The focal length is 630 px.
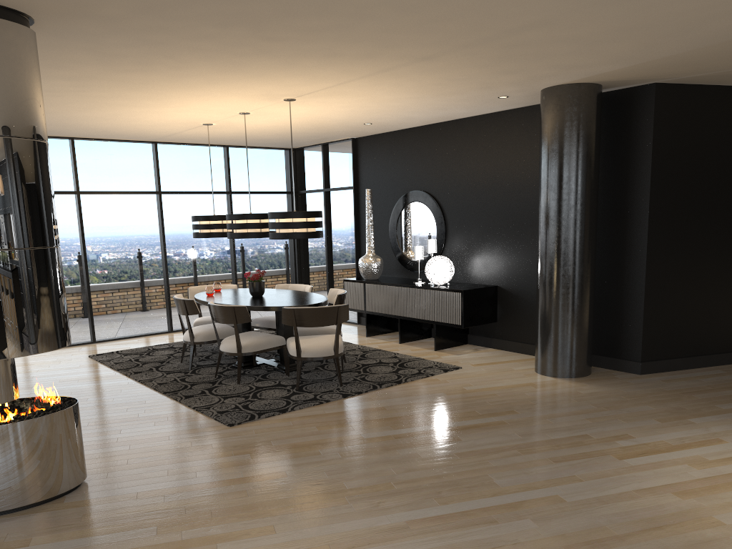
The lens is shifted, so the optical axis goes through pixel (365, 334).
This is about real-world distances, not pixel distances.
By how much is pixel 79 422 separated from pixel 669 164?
5.48m

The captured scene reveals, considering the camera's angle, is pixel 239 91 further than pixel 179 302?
No

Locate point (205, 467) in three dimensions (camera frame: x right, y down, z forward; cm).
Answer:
(-106, 88, 418)

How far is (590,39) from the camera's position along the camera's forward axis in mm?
4251

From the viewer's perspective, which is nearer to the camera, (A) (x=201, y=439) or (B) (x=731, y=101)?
(A) (x=201, y=439)

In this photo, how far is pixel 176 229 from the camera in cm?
926

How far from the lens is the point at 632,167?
6.01 m

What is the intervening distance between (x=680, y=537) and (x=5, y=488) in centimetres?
361

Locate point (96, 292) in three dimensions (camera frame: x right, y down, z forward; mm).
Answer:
(-3713, -581, 8683)

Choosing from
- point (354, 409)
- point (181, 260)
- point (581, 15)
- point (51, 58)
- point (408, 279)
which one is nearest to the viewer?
point (581, 15)

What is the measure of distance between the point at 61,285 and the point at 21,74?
1.16 meters

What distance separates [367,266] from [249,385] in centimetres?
297

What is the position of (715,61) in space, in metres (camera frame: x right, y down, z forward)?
(2.77, -2.17, 5.00)

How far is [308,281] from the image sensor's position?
10.5m

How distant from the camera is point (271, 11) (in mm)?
3495

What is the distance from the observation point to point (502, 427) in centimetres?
482

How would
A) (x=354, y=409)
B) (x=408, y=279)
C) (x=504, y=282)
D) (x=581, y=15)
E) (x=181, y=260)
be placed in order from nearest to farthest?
1. (x=581, y=15)
2. (x=354, y=409)
3. (x=504, y=282)
4. (x=408, y=279)
5. (x=181, y=260)

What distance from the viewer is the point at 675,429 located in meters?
4.66

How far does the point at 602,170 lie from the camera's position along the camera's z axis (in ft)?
20.5

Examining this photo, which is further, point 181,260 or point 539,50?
point 181,260

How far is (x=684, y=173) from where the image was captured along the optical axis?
19.7ft

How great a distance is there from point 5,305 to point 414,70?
3423 millimetres

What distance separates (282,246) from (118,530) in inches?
294
